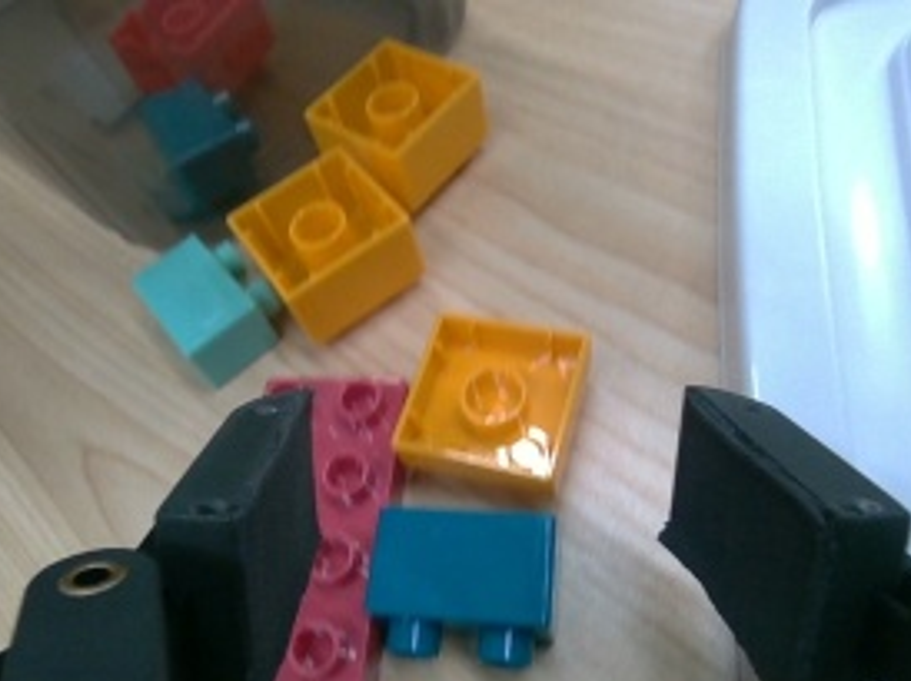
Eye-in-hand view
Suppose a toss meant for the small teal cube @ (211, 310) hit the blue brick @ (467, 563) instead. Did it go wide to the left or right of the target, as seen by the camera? right
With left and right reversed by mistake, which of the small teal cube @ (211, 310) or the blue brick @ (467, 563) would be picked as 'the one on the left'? the blue brick
